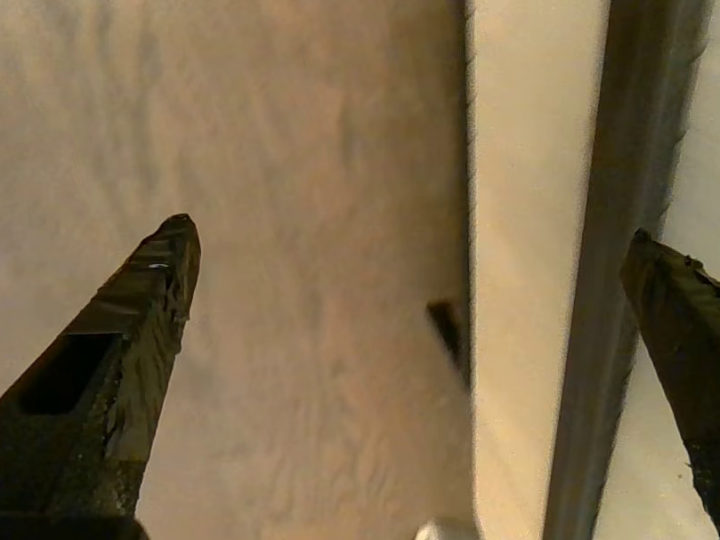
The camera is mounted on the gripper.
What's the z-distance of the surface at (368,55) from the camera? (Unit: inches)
15.5
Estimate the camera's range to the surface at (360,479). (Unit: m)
0.636
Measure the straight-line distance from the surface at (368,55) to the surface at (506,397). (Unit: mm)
244
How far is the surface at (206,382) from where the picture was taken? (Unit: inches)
20.1
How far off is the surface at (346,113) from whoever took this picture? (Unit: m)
0.413
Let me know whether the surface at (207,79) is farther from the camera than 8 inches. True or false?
true
